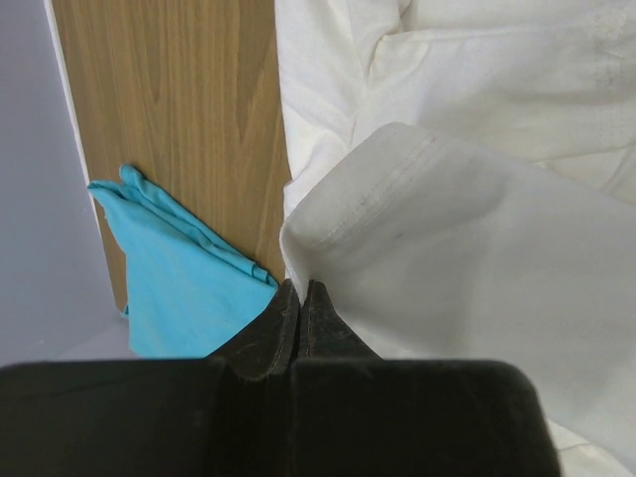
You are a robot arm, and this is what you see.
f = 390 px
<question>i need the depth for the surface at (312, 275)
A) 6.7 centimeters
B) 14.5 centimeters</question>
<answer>B</answer>
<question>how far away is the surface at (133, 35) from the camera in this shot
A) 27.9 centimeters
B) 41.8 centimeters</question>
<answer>A</answer>
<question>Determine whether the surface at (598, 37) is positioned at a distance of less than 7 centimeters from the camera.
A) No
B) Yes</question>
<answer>A</answer>
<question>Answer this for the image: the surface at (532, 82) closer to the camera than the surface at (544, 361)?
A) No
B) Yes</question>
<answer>B</answer>
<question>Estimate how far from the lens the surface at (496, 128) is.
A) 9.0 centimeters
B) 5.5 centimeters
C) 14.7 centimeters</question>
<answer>C</answer>
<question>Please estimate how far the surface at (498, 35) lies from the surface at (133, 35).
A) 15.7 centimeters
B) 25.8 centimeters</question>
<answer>B</answer>
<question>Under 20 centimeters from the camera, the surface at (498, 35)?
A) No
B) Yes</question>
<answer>B</answer>
